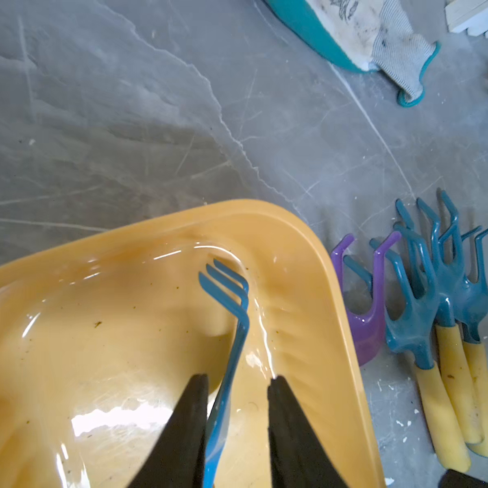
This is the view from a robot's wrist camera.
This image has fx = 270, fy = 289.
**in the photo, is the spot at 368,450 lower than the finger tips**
Yes.

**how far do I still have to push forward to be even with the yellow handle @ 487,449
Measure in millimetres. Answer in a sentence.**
I'd say 85 millimetres.

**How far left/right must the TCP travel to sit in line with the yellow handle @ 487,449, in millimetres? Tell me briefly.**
Estimate: 246 millimetres right.

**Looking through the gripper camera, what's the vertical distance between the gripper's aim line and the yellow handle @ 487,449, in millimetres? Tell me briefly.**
A correction of 204 millimetres down.

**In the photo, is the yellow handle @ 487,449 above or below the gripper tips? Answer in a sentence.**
The yellow handle @ 487,449 appears below the gripper tips in the photo.

